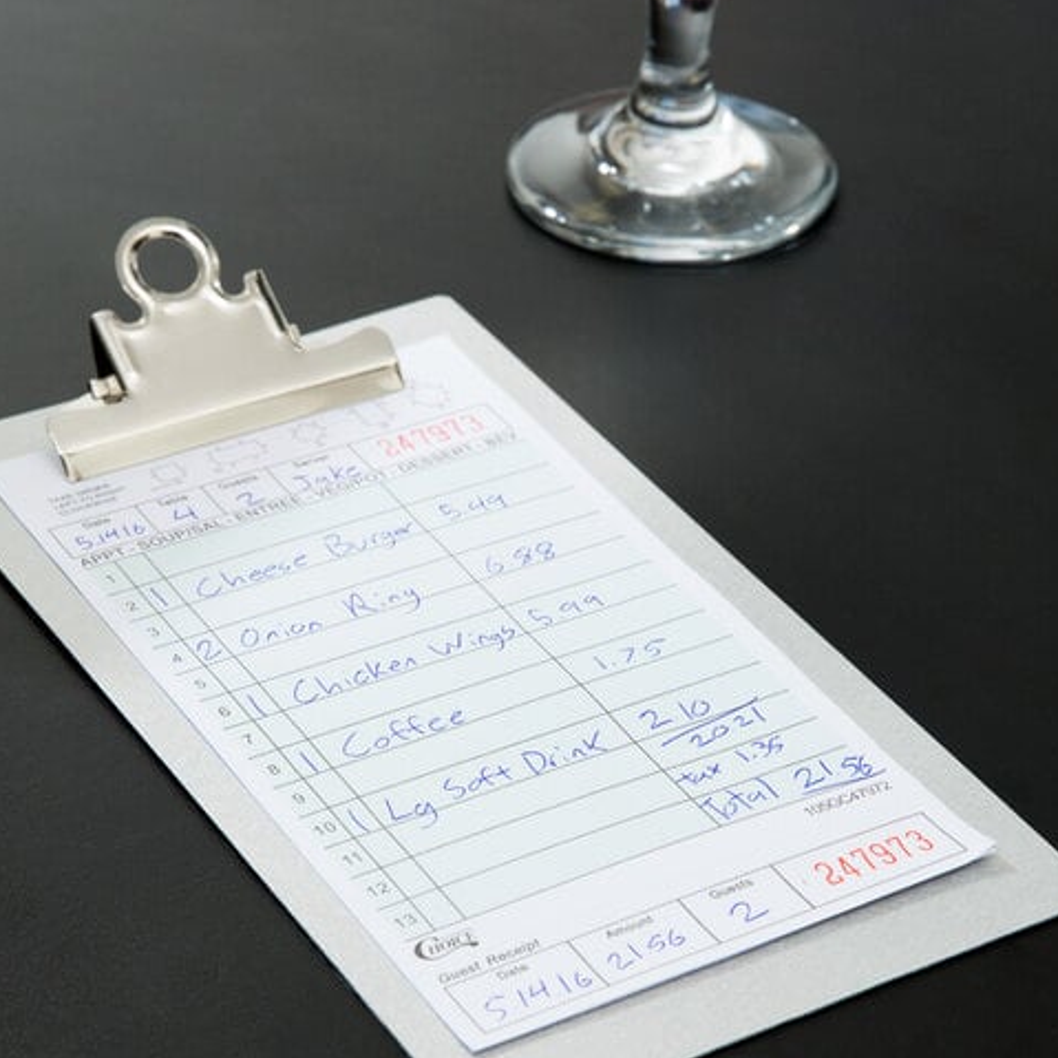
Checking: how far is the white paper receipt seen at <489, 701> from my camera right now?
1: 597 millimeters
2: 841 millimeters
1
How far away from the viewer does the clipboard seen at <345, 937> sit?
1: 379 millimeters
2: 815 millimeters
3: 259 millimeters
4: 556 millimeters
4
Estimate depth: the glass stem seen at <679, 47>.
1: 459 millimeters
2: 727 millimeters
2
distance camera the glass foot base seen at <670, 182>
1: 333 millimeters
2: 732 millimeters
2
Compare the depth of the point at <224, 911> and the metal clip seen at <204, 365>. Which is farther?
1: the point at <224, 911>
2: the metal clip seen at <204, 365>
2
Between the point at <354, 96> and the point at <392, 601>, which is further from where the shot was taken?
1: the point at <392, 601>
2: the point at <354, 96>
2
